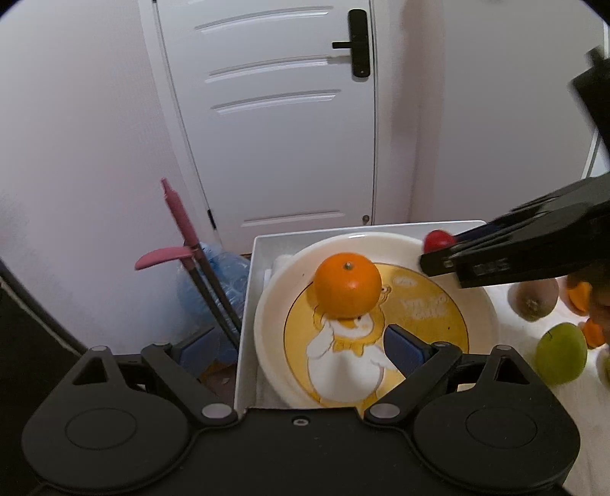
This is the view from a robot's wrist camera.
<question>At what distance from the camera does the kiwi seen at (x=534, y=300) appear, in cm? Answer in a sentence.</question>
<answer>In camera coordinates, the kiwi seen at (x=534, y=300) has a depth of 20.8 centimetres.</answer>
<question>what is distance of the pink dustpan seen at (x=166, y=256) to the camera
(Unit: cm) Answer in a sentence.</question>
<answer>The distance from the camera to the pink dustpan seen at (x=166, y=256) is 41.1 centimetres.</answer>
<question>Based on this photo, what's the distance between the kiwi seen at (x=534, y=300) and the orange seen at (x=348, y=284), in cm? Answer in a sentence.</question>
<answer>The vector from the kiwi seen at (x=534, y=300) to the orange seen at (x=348, y=284) has a length of 19.3 centimetres.</answer>
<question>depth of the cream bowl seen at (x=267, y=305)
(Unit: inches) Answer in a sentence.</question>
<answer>Along the camera's viewing axis, the cream bowl seen at (x=267, y=305) is 9.1 inches out.</answer>
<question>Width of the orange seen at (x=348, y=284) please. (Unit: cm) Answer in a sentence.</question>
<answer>The estimated width of the orange seen at (x=348, y=284) is 5.8 centimetres.</answer>
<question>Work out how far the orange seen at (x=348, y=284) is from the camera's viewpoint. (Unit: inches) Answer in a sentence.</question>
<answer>Relative to the camera, the orange seen at (x=348, y=284) sits at a depth of 8.8 inches.</answer>
